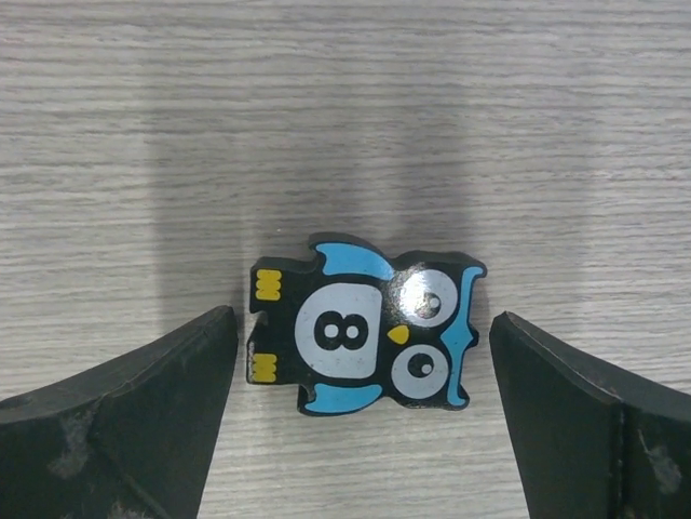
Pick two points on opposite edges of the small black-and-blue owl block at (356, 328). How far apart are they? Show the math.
Real span ≈ 6.5 cm
Edges: (259, 316), (475, 344)
Span in the image = sqrt((475 - 259)^2 + (344 - 316)^2) = 218 px
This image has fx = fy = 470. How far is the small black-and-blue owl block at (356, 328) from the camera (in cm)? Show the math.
Distance = focal length * real span / span in the image = 470 * 6.5 / 218 = 14.0 cm
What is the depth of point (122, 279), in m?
0.145
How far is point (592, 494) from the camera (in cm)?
8.3
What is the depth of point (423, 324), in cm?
13.8
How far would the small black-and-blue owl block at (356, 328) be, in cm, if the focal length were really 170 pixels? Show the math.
Distance = focal length * real span / span in the image = 170 * 6.5 / 218 = 5.1 cm
